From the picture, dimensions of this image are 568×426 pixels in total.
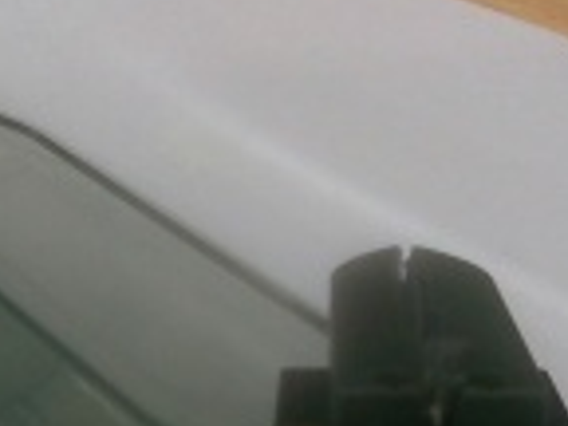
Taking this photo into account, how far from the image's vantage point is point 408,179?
31.4cm

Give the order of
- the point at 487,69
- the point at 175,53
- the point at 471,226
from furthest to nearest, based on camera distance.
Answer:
1. the point at 175,53
2. the point at 487,69
3. the point at 471,226

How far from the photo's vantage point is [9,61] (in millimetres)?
409

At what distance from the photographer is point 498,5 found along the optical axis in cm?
41.8

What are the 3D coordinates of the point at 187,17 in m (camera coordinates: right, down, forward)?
(-0.044, -0.090, 0.411)

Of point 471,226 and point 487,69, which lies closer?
point 471,226

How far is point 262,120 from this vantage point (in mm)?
351

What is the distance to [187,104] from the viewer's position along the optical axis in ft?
1.20

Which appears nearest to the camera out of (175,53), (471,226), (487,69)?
(471,226)

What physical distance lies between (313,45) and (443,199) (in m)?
0.11

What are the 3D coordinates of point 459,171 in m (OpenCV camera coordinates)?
(0.064, -0.015, 0.313)

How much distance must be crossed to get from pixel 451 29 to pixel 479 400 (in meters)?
0.32

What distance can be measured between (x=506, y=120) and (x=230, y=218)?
0.11 m

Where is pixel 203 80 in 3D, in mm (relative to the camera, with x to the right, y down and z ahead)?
(-34, -56, 375)

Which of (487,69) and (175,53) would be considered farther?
(175,53)

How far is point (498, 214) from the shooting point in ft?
0.97

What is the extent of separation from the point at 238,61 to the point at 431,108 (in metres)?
0.09

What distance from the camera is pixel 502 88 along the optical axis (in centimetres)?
34.1

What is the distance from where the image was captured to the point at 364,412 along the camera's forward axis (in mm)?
77

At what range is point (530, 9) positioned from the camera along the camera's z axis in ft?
1.35

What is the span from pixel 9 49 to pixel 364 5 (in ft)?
0.55

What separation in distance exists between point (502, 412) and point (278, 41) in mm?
326
